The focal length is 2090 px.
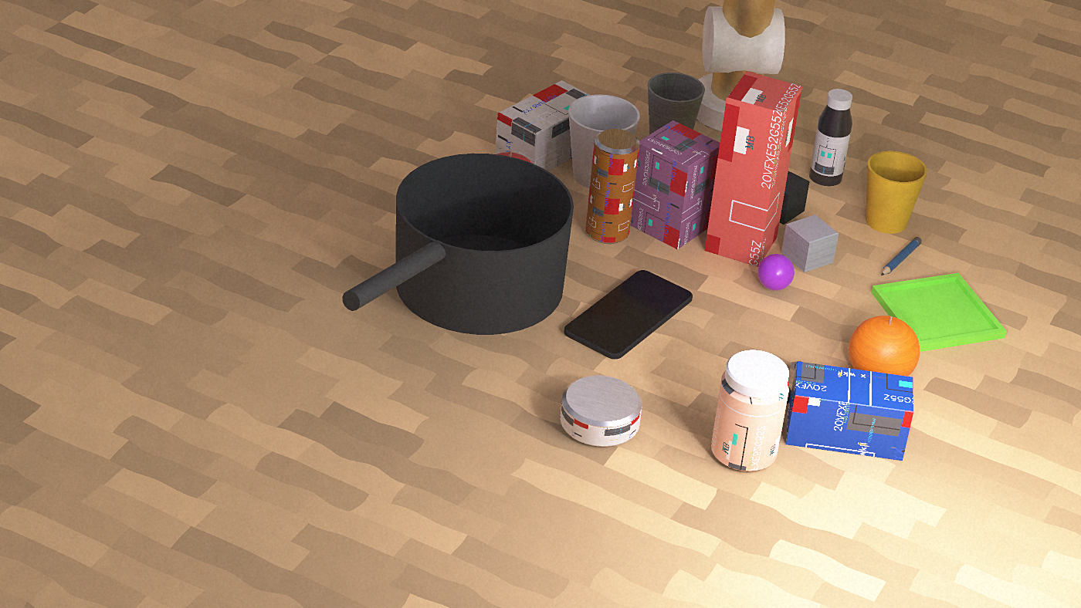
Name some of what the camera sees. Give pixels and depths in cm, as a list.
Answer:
- phone [628,314]: 237.7 cm
- bottle [831,140]: 259.9 cm

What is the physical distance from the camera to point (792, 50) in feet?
9.56

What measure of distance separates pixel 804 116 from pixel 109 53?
0.93 metres

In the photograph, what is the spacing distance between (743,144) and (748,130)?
0.02 metres

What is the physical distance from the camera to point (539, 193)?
7.972ft

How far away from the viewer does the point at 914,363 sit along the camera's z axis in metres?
2.29

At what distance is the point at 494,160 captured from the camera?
2.43 meters

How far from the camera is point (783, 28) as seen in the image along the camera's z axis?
2663mm

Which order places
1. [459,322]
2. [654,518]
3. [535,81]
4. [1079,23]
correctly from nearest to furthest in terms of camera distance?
[654,518], [459,322], [535,81], [1079,23]

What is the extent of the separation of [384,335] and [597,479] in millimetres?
323

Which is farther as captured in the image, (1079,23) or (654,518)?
(1079,23)

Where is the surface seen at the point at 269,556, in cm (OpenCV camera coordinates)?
(-26.3, 24.6, 203.2)

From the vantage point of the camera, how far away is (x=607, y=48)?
288.3cm

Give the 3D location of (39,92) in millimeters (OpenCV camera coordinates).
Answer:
(-643, -272, 2687)

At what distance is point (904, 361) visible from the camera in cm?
227.7

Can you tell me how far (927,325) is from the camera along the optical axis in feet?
7.91

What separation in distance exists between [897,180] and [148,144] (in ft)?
3.05

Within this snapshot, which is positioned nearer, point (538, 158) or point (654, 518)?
point (654, 518)
